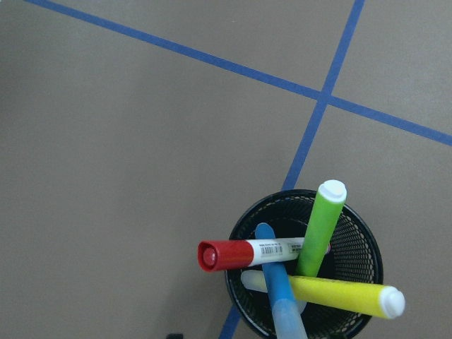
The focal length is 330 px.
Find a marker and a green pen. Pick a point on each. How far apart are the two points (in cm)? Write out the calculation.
Marker: at (372, 299), depth: about 16.3 cm
Green pen: at (332, 192), depth: about 17.6 cm
Difference in the image plane: about 5.5 cm
Depth difference = 17.6 - 16.3 = 1.3 cm
Total distance = sqrt(difference in the image plane^2 + depth difference^2) = sqrt(5.5^2 + 1.3^2) = 5.7 cm
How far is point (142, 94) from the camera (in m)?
0.335
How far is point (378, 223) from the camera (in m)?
0.282
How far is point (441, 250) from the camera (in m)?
0.273
